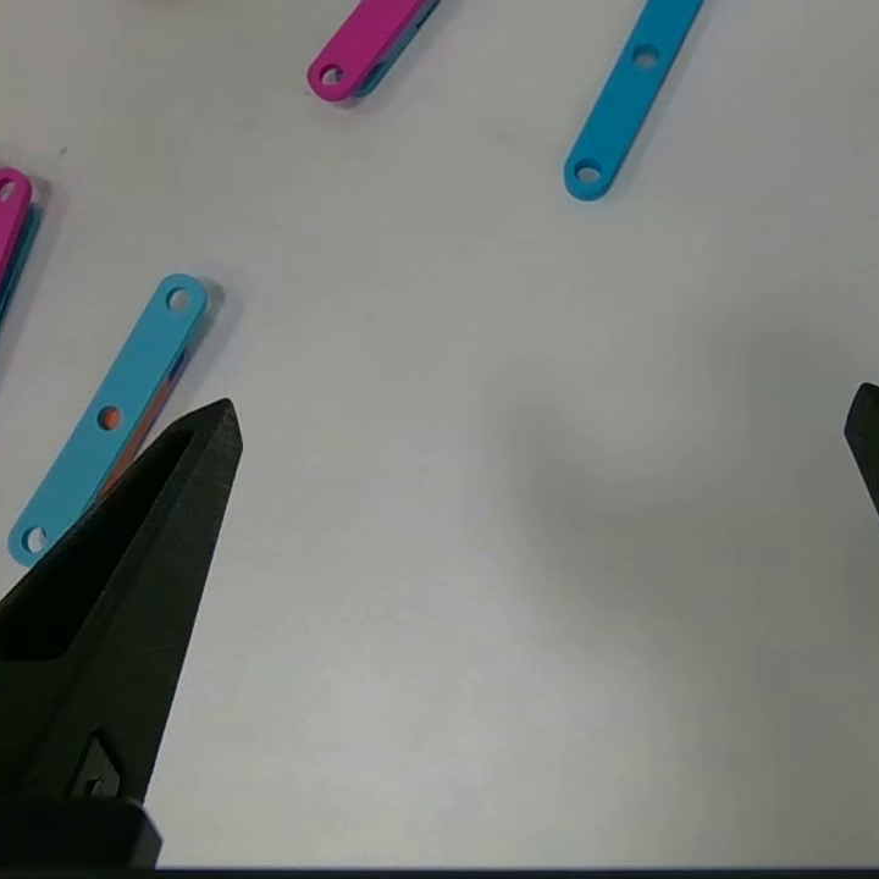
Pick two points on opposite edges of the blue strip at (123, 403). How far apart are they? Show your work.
Actual span ≈ 11.7 cm
Opposite edges: (27, 564), (198, 279)
Span in pixels = √((198 − 27)² + (564 − 279)²) = 332 px
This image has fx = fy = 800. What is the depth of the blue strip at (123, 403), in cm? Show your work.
Depth = focal length × actual span / span in pixels = 800 × 11.7 / 332 = 28.2 cm
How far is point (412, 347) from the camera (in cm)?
28.8
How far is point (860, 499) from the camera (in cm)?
25.9
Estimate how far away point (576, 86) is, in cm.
29.9
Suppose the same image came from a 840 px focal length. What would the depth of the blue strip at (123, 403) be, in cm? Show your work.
Depth = focal length × actual span / span in pixels = 840 × 11.7 / 332 = 29.6 cm
